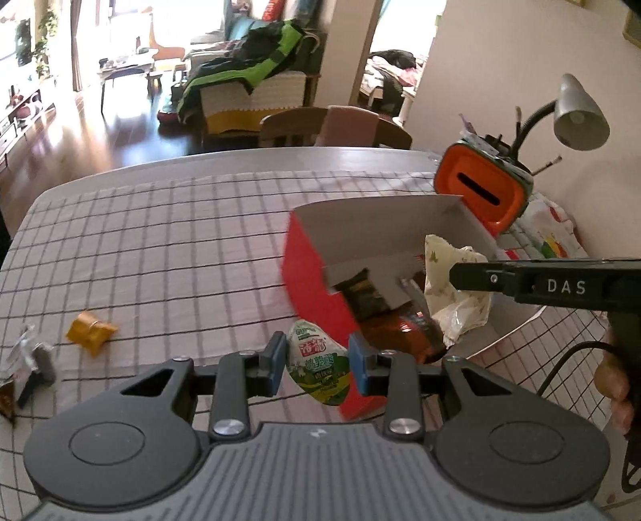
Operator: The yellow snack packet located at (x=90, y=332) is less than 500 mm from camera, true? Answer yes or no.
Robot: Yes.
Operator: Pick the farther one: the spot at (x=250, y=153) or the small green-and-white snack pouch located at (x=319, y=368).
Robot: spot at (x=250, y=153)
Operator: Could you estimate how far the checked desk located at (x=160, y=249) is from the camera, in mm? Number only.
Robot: 390
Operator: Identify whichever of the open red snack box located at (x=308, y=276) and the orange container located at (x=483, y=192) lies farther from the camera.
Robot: orange container
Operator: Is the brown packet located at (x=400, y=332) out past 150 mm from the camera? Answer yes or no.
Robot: Yes.
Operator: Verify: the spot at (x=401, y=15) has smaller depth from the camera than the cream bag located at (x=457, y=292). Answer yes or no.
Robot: No.
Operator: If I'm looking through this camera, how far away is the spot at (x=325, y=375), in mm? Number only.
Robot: 138
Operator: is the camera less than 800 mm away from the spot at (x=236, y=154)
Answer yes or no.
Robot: Yes.
